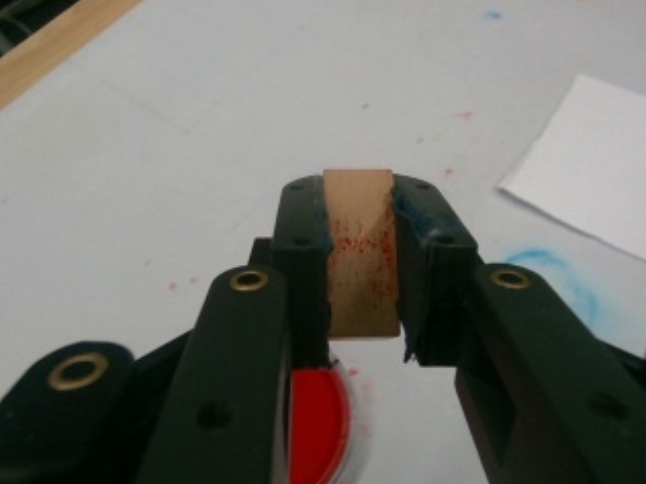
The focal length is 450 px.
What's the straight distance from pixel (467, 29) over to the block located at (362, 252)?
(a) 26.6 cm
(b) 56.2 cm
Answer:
a
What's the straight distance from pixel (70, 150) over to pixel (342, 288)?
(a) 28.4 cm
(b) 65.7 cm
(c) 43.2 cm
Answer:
a
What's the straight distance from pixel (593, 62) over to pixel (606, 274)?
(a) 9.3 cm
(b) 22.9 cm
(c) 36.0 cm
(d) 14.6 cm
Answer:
d
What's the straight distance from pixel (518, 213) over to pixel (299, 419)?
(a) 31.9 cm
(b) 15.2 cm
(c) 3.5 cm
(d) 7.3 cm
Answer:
b
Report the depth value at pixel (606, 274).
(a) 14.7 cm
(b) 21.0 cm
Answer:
b
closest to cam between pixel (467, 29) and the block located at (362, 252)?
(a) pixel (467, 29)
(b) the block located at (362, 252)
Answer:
b
